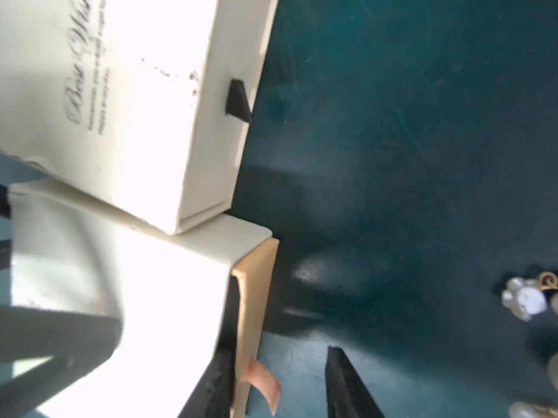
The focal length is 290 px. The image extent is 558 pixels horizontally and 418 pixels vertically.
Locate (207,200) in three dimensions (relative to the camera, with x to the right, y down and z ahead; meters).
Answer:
(-0.025, -0.003, 0.098)

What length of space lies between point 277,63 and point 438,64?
0.173 feet

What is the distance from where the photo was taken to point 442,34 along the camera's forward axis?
0.091m

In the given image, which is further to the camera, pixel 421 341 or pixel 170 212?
pixel 421 341

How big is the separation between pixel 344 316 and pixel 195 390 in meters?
0.061

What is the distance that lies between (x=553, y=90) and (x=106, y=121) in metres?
0.132

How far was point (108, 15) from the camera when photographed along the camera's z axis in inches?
3.10

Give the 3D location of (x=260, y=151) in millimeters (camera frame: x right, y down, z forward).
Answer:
(-7, -21, 112)

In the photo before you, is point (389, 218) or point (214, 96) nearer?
point (214, 96)

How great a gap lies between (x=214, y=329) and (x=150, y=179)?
1.83 inches

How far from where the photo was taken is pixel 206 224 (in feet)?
0.349

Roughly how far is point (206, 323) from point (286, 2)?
105 mm

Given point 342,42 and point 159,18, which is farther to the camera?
point 342,42

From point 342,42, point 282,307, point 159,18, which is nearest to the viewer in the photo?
point 159,18

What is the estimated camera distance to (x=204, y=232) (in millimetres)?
100

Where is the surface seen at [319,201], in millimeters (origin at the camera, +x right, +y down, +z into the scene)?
(15, -3, 109)

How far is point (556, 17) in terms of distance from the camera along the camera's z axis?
3.28 inches

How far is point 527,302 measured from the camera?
9.3 cm

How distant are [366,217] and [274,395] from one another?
7.3 centimetres

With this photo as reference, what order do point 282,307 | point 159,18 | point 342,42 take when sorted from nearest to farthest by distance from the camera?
point 159,18
point 342,42
point 282,307

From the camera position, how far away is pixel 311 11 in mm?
99

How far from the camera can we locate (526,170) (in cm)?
9.1

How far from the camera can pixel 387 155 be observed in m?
0.101
